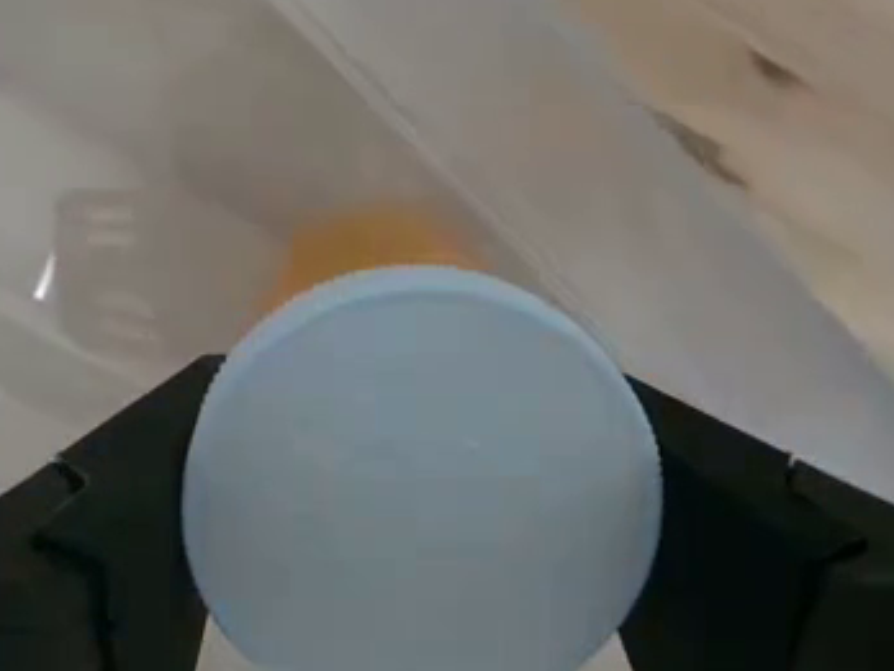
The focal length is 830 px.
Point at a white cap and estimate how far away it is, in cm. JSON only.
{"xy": [422, 466], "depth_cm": 7.5}
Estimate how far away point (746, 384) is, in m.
0.16
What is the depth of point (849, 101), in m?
0.15
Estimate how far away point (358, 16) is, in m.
0.15
